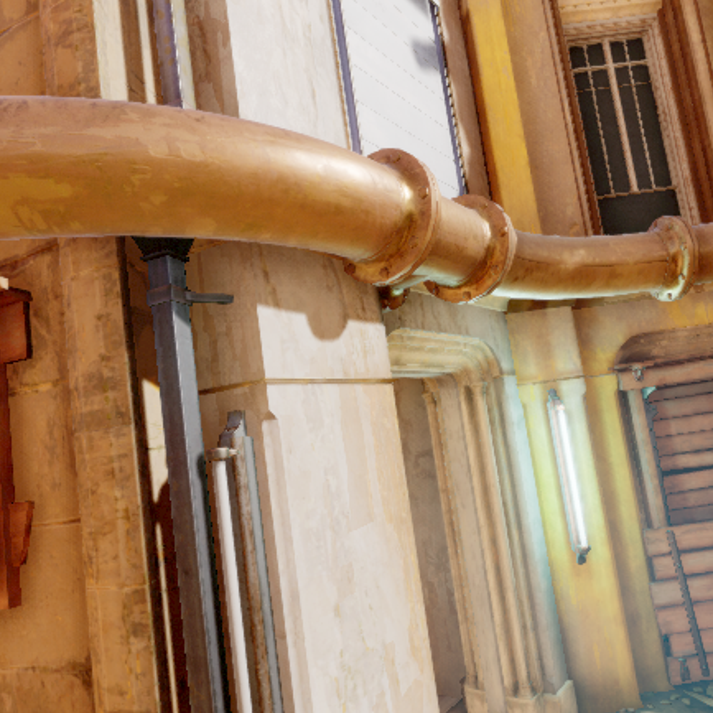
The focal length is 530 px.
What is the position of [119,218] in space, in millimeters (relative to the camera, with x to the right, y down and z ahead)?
(-927, -536, 2165)

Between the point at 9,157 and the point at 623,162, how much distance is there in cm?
634

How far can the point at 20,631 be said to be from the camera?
2638 millimetres

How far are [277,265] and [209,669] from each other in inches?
74.7

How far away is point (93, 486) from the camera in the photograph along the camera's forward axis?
7.92 feet

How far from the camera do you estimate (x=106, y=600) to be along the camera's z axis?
2.32m

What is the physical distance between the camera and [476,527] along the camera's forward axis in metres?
4.75

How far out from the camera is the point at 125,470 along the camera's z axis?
237cm

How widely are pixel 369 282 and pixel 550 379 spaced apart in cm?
286

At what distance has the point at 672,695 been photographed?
4.68 m

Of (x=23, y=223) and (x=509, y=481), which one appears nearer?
(x=23, y=223)

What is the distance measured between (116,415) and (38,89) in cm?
186

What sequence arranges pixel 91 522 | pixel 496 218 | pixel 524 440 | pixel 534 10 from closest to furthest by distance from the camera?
pixel 91 522 → pixel 496 218 → pixel 524 440 → pixel 534 10

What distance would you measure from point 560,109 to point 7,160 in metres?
5.65

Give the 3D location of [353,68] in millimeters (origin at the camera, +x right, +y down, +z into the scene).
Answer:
(-12, -2176, 4165)

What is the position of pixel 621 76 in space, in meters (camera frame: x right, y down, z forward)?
(3.22, -3.36, 6.44)

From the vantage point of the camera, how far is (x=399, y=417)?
5.88m

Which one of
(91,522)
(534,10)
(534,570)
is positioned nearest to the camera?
(91,522)

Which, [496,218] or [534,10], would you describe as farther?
[534,10]

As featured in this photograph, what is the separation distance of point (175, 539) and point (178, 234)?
1325 mm

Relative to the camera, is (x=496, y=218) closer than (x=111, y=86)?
No

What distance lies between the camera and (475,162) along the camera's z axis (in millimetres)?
5477

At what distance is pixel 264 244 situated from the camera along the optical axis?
2756 mm
